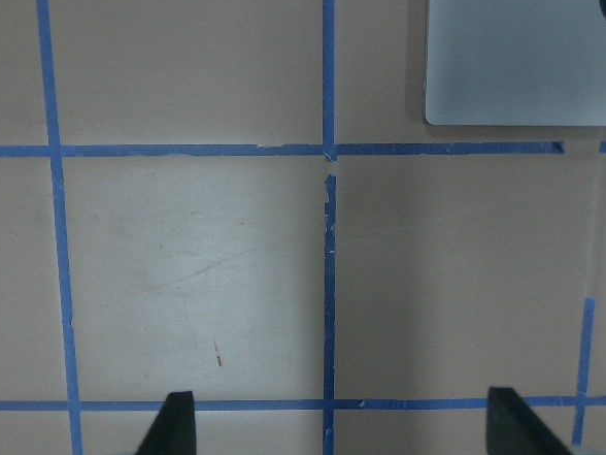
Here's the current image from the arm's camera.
Does the gap between the lens and the spot at (210,148) exceed 20 cm?
[A] Yes
[B] No
=> A
Depth estimate for the spot at (292,409), please.
[A] 94.2 cm
[B] 45.7 cm
=> B
What's the distance from my viewpoint to the spot at (437,65)?
[A] 40.1 cm
[B] 23.9 cm
=> A
Work out how far the spot at (497,335) is from the spot at (210,148).
[A] 64.4 cm
[B] 31.5 cm
=> B
Can you tell how far the spot at (379,255) is from the camera?
[A] 43.3 cm
[B] 26.8 cm
[C] 70.0 cm
=> A
Estimate the camera's range to the spot at (497,335).
[A] 44.7 cm
[B] 16.5 cm
[C] 27.1 cm
[D] 73.7 cm
=> A
